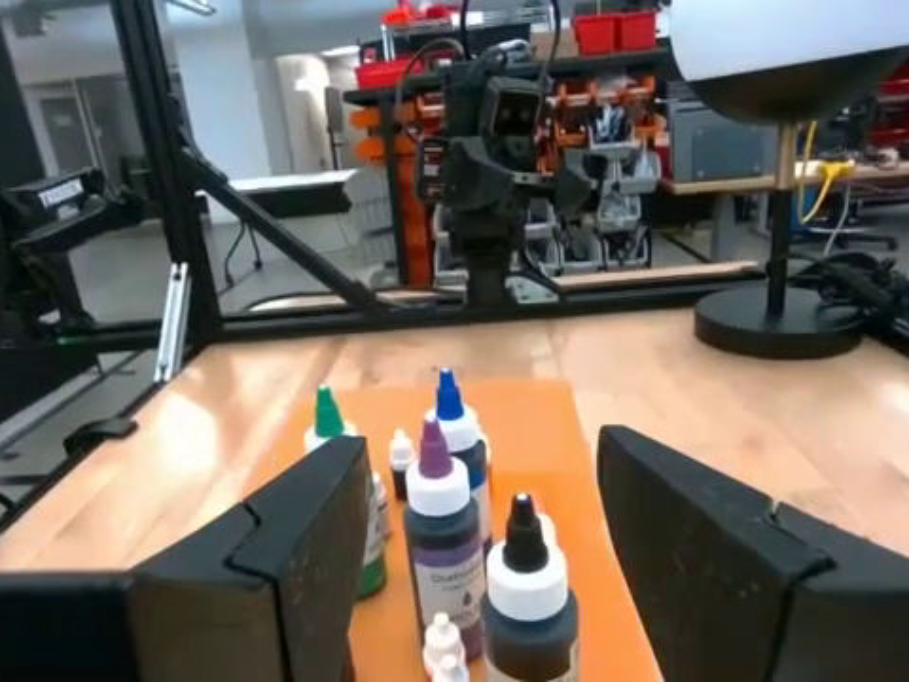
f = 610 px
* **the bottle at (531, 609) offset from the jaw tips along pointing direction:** 69 millimeters
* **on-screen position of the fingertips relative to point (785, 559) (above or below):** above
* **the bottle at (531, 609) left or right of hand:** right
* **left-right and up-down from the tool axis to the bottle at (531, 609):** 25 millimeters to the right / 105 millimeters down
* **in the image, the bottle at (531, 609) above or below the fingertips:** below
